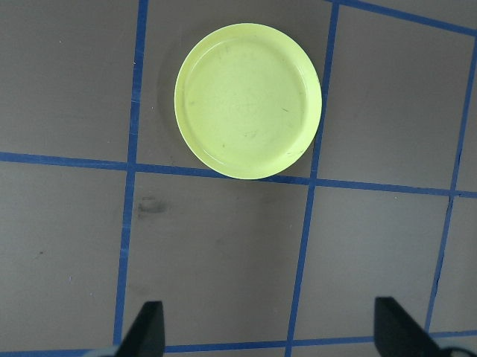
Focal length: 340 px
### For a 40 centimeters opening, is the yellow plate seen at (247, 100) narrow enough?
Yes.

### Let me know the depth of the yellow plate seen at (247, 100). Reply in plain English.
The range from the camera to the yellow plate seen at (247, 100) is 43.0 centimeters.

